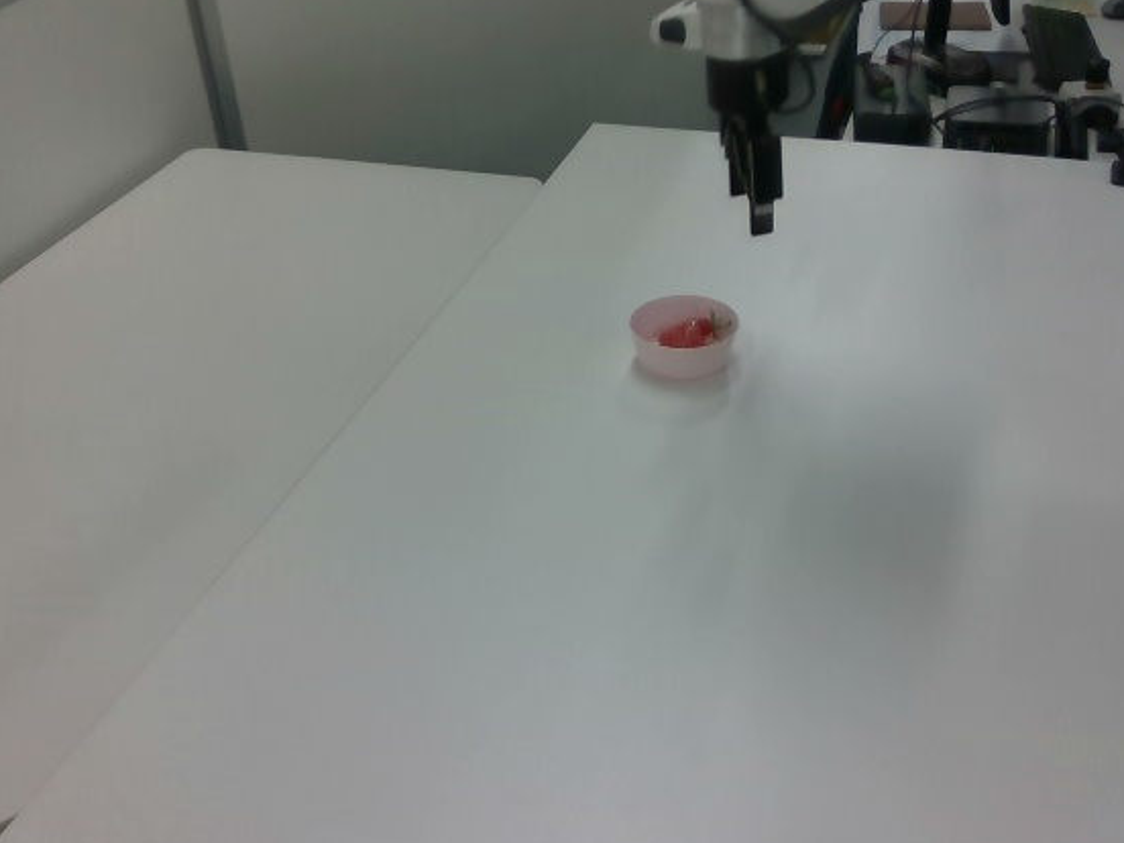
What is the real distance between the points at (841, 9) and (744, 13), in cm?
14.0
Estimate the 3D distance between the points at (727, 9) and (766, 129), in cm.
11.9
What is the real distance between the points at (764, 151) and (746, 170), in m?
0.042
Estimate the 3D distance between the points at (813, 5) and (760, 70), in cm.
16.5
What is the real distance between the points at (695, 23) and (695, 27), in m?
0.004
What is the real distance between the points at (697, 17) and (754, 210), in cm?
18.6
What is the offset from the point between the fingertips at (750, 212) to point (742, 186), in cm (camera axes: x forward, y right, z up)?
3.0, -0.3, 3.3
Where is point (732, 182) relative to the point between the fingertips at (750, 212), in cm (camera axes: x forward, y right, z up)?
2.6, -1.4, 3.6
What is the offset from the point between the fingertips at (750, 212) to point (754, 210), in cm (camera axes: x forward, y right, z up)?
-5.5, -0.6, -0.9
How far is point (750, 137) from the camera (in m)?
1.147
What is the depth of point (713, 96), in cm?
114.9
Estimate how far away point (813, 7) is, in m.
0.954
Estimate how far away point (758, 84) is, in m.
1.120
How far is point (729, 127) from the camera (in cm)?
119.0
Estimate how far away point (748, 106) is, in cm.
113.3
